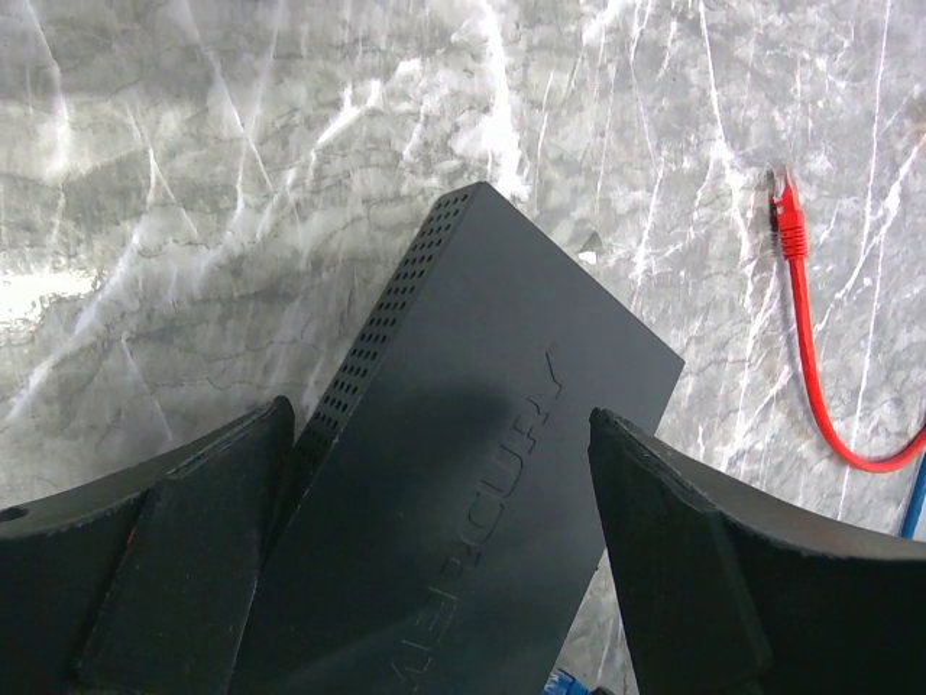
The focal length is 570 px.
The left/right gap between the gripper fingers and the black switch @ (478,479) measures 11 mm to the right.
